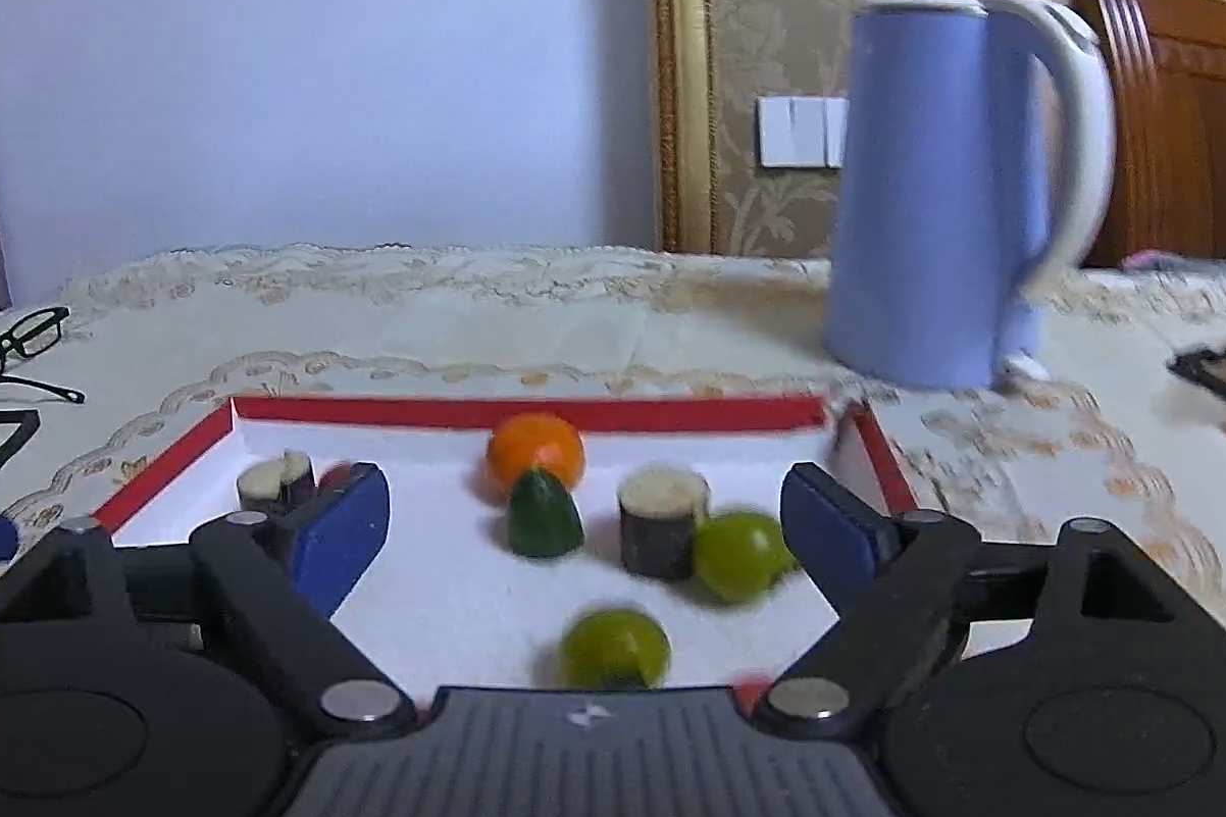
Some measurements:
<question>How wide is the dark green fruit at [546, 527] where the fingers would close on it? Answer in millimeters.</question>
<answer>28 mm</answer>
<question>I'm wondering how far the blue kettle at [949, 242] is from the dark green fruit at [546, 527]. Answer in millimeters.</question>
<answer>279 mm</answer>
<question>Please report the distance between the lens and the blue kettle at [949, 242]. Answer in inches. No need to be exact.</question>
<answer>16 in</answer>
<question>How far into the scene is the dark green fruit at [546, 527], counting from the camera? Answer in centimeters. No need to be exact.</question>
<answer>29 cm</answer>
